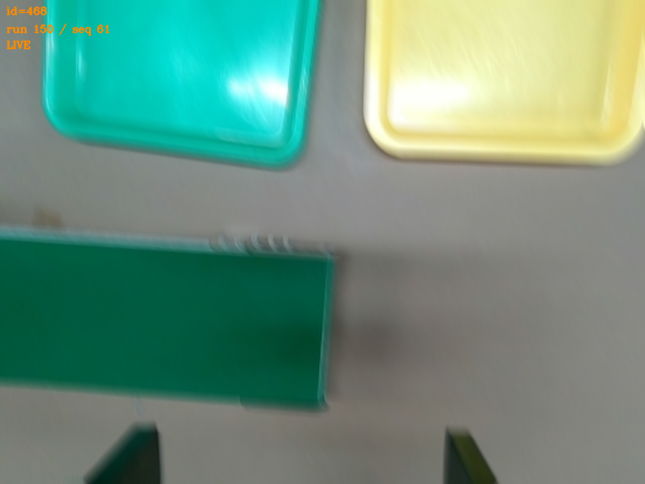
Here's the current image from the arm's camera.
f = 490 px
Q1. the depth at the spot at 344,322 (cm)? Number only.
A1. 52.1

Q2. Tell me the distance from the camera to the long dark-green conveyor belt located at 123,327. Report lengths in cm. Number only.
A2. 46.3

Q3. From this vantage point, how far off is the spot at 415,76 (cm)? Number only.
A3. 47.9

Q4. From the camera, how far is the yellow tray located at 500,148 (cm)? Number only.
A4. 46.5

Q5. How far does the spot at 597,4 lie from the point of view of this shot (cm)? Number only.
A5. 46.0

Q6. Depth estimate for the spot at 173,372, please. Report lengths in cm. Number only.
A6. 46.8

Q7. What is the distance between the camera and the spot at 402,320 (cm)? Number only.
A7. 51.7

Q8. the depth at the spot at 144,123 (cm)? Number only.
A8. 50.0

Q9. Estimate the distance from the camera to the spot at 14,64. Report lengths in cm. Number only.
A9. 49.9

